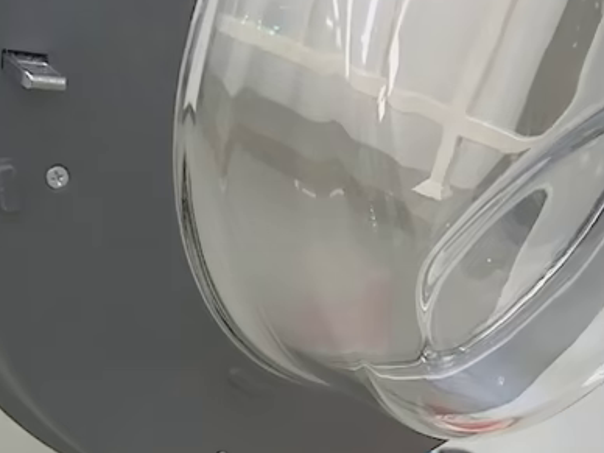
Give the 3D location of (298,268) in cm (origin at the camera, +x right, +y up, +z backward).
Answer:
(-0.1, -1.5, -26.0)

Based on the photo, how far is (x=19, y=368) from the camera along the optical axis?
255 millimetres

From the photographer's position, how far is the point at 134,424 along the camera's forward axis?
302 millimetres

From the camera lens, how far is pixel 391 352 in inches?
10.14

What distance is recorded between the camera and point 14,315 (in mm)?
243

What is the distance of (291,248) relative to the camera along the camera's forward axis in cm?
25.8

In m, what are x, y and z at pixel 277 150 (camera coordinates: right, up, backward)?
(-0.008, 0.023, -0.245)

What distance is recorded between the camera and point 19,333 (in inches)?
9.78

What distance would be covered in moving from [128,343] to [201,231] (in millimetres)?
52

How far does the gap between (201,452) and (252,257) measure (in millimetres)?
120

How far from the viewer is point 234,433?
0.346m

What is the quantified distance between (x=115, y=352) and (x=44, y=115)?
9.6 centimetres

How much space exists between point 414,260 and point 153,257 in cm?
9.0

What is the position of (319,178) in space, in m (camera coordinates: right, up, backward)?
(0.006, 0.014, -0.245)

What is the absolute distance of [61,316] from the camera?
25.5cm

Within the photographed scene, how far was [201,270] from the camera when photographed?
278 mm
